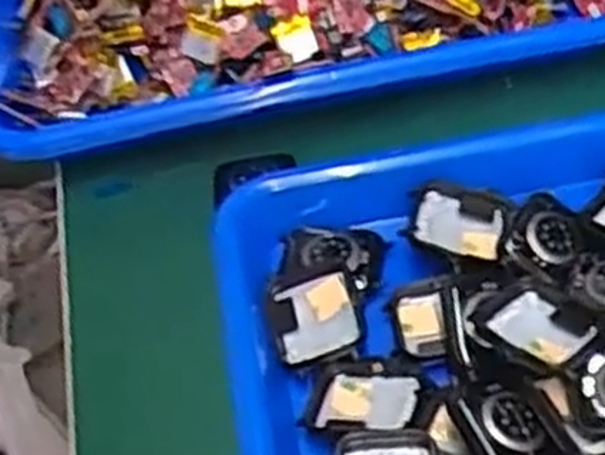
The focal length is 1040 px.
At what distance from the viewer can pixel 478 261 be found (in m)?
0.42

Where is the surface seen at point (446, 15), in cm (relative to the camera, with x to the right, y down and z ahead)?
(7.2, -10.5, 51.1)

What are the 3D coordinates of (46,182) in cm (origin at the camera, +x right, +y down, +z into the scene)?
(-35.3, -6.3, 151.3)

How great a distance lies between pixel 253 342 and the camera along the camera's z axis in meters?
0.43

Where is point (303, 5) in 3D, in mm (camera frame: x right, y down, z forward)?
(1, -107, 507)

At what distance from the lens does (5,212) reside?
1.52m

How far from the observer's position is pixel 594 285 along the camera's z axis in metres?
0.40

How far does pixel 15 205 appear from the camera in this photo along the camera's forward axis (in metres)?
1.52

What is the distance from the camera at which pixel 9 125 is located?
494mm

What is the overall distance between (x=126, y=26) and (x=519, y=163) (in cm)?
20.9

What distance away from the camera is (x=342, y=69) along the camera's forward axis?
19.17 inches

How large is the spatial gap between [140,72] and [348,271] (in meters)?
0.17

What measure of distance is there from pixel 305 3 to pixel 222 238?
0.422 feet

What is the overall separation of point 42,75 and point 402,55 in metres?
0.18

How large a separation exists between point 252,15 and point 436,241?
0.530 ft

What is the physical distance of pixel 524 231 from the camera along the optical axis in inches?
16.71

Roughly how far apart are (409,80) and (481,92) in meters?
0.05

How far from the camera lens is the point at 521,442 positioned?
0.36 metres
